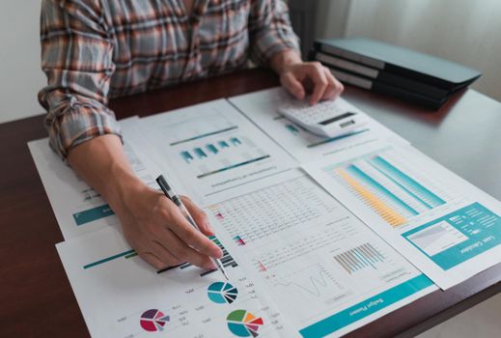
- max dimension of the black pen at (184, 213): 14 centimeters
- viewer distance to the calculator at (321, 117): 103 centimeters
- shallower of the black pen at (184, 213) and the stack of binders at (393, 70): the black pen
